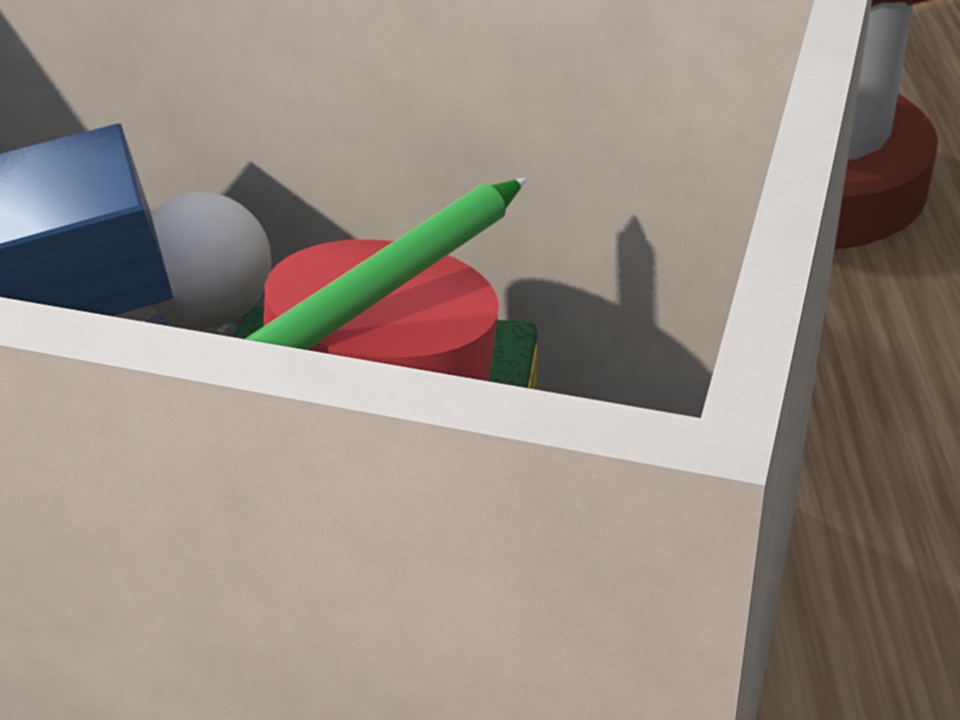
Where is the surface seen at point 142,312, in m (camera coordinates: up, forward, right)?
(0.018, 0.501, -0.127)

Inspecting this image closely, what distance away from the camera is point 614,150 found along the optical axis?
390mm

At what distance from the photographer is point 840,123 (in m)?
0.264

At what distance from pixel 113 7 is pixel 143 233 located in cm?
9.2

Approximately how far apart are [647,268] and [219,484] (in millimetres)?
211

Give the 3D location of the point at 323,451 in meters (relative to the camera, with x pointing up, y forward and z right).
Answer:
(-0.015, 0.219, -0.026)

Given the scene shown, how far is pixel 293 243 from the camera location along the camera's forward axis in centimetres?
45.4

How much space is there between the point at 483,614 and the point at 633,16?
0.624 ft

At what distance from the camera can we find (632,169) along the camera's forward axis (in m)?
0.392

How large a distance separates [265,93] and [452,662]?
22.6cm

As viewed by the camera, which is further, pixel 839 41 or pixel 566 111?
pixel 566 111

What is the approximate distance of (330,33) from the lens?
1.290ft

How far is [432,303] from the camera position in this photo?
346 millimetres

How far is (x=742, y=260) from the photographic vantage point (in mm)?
402

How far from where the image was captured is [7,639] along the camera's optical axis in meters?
0.296

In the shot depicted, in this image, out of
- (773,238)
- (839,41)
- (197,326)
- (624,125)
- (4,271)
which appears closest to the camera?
(773,238)

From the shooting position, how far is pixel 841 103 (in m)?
0.269

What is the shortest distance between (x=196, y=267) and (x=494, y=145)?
97 mm

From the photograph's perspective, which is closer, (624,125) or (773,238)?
(773,238)

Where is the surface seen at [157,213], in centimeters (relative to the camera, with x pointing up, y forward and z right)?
(4.5, 40.9, -9.9)

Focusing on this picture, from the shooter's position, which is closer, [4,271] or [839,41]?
[839,41]

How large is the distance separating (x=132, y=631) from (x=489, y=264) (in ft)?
0.637

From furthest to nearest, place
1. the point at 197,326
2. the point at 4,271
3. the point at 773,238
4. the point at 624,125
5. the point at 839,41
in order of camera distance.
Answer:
the point at 197,326 → the point at 624,125 → the point at 4,271 → the point at 839,41 → the point at 773,238
